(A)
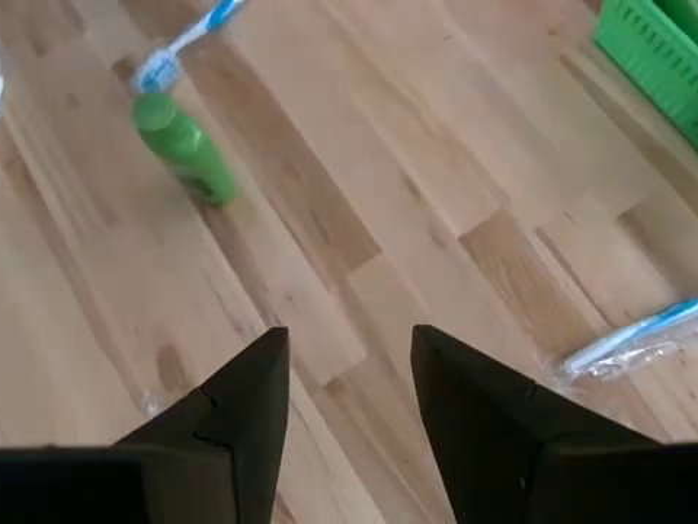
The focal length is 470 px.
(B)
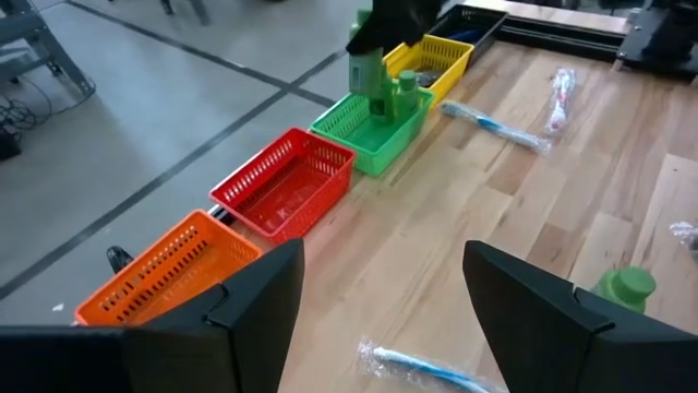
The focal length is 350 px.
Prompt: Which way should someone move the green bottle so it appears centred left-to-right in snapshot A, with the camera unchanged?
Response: Right

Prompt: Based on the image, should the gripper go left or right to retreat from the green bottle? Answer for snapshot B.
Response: Left

